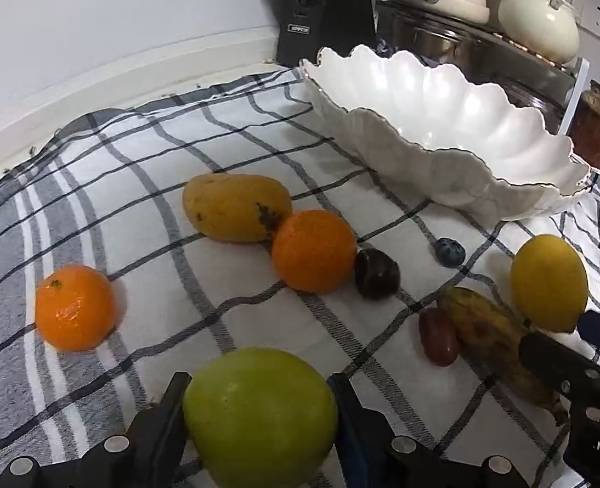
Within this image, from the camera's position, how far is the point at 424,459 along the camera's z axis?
6.4 centimetres

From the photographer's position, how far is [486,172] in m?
0.176

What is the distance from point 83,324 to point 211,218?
3.63 inches

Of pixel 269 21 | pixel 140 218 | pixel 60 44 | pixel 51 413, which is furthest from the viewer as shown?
pixel 269 21

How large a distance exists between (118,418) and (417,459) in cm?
13.3

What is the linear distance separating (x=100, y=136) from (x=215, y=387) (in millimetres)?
333

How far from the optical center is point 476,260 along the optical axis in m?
0.216

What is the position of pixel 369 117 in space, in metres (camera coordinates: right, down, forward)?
(0.044, -0.079, 0.197)

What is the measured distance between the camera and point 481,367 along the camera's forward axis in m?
0.159

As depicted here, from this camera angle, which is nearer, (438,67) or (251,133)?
(251,133)

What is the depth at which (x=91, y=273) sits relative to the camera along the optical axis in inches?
5.90

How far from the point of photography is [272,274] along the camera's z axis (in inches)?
7.61

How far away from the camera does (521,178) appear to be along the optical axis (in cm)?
29.3

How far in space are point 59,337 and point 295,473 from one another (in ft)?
0.428

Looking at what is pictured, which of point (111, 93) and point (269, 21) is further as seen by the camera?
point (269, 21)

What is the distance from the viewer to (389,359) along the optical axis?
16.0 cm

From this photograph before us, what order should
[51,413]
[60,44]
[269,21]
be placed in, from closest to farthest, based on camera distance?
[51,413] < [60,44] < [269,21]

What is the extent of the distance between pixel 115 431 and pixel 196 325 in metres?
0.069

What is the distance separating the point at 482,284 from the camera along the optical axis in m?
0.202

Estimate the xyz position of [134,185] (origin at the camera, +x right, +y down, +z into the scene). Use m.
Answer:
(-0.133, -0.052, 0.251)

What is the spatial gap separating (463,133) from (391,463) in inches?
15.16

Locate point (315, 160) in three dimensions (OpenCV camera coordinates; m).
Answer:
(0.014, -0.072, 0.284)

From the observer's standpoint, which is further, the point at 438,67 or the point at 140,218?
the point at 438,67
